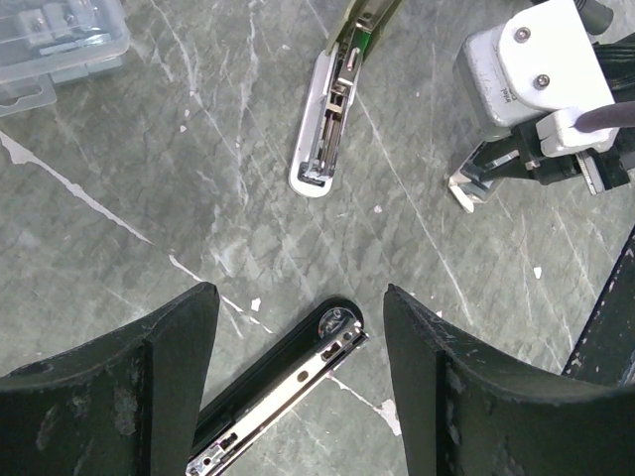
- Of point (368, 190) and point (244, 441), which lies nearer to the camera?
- point (244, 441)
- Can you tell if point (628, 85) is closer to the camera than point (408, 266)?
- yes
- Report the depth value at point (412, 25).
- 336 mm
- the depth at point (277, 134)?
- 293 mm
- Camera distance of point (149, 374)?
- 88 mm
